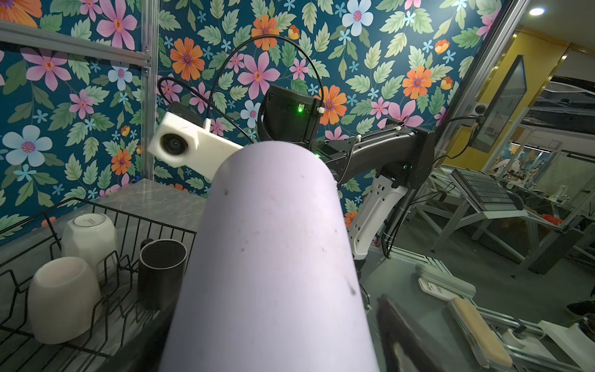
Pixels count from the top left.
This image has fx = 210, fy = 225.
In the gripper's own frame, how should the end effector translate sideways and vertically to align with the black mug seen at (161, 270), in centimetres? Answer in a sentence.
It's 21.5 cm to the left and 19.8 cm down in the gripper's frame.

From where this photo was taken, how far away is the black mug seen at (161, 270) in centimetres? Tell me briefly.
Looks like 36.7 cm.

